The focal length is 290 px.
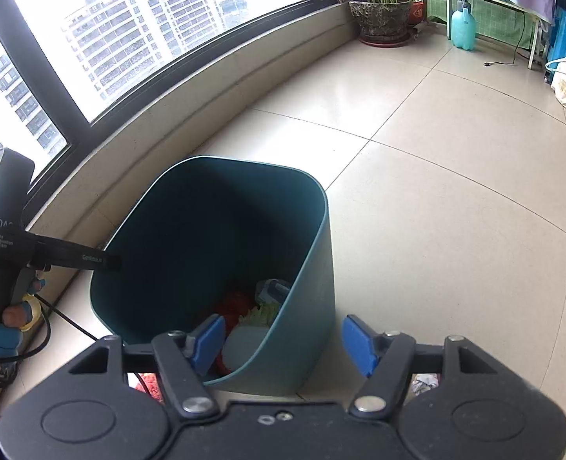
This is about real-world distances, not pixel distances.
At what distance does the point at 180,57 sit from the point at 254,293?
0.729m

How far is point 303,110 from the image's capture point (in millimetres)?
844

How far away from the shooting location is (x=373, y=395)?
0.057m

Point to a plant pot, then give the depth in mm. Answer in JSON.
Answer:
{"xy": [385, 20], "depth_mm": 1007}

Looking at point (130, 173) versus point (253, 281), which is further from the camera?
point (130, 173)

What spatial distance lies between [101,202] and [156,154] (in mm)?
205

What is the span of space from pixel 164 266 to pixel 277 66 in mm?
886

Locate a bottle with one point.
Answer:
(462, 24)

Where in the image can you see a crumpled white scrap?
(425,382)

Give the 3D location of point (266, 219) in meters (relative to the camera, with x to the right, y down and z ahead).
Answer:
(-0.022, -0.014, 0.379)

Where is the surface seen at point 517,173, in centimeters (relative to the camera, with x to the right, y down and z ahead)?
(58.7, -15.7, 55.1)

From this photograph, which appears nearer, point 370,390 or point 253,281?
point 370,390

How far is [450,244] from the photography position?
492mm

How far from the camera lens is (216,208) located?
1.276ft

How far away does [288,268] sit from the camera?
1.441 ft

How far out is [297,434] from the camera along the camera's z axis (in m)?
0.046

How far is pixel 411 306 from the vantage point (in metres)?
0.445

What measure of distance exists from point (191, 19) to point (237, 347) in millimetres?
919

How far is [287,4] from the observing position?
953 mm

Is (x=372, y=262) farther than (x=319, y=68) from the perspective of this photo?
No
